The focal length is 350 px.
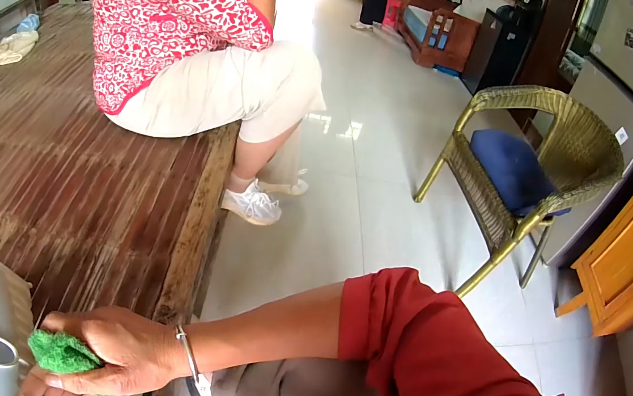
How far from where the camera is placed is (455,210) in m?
1.662

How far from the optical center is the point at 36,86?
0.757 meters

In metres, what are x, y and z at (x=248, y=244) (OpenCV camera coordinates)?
(-0.228, 0.157, 1.150)

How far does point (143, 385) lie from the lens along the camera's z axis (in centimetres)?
22.1

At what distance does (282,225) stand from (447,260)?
730 millimetres

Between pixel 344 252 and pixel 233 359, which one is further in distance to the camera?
pixel 344 252

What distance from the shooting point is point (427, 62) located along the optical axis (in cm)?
311.7

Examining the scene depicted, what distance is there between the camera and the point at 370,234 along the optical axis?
139.3cm

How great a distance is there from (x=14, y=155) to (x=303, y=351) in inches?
29.86

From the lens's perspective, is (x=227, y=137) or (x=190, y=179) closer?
(x=190, y=179)

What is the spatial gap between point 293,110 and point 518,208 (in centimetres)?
83.7

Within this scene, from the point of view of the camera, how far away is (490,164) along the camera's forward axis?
1.144 meters

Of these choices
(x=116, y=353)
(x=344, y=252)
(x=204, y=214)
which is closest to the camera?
(x=116, y=353)

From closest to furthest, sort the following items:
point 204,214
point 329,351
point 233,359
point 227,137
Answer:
1. point 233,359
2. point 329,351
3. point 204,214
4. point 227,137

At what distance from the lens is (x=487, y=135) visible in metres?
1.257

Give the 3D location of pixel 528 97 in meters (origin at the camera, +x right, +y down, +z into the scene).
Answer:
(0.931, -0.403, 1.246)

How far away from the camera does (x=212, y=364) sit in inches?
10.10

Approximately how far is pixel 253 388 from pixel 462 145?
3.906ft

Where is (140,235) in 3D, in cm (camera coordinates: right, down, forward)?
(-29.3, 6.6, 53.0)

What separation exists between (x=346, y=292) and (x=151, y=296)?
314 millimetres

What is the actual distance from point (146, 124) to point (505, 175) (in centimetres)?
114.6

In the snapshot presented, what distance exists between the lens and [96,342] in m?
0.213

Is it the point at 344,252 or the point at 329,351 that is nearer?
the point at 329,351
